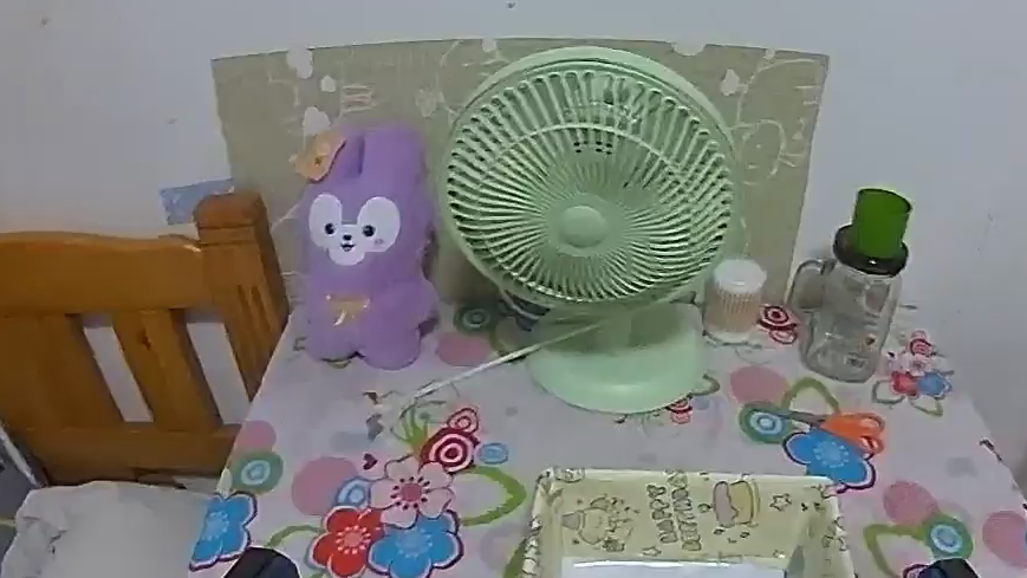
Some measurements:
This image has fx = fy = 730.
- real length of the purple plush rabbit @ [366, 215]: 0.22 m.
